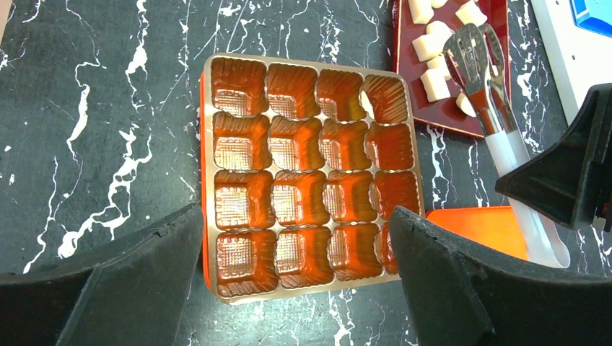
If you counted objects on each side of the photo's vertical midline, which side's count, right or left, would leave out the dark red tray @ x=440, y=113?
Left.

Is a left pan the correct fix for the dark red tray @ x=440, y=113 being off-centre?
No.

